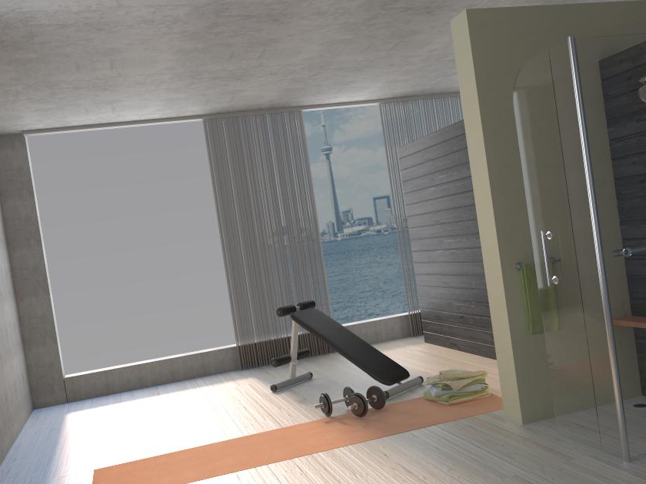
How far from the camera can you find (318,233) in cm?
762

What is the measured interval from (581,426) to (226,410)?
116 inches

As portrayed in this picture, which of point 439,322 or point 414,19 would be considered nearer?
point 414,19

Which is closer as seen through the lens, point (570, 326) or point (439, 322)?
point (570, 326)

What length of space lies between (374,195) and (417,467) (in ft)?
110

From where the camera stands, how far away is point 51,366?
684 centimetres

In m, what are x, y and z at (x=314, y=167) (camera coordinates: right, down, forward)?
(-0.44, -4.11, 37.59)

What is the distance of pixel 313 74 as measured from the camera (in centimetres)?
622

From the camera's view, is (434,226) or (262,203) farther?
(262,203)

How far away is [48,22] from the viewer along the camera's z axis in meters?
4.00

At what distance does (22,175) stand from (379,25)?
156 inches

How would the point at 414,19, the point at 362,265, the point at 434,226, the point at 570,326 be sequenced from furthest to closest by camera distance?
the point at 362,265 > the point at 434,226 > the point at 414,19 > the point at 570,326

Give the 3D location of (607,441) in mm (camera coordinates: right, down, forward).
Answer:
(1429, 1004, 3418)

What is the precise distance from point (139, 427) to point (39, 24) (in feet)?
10.2

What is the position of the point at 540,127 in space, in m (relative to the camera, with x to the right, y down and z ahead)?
(1.14, -0.60, 3.60)

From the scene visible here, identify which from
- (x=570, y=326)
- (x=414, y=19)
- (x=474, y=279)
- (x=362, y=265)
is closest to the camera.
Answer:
(x=570, y=326)

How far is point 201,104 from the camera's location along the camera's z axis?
22.1 ft

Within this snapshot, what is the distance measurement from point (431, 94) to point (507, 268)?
4318mm

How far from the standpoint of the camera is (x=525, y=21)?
4203 mm

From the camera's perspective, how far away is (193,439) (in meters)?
4.82

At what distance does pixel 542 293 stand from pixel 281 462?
181cm

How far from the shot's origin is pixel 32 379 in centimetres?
678

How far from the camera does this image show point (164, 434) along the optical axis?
508 cm
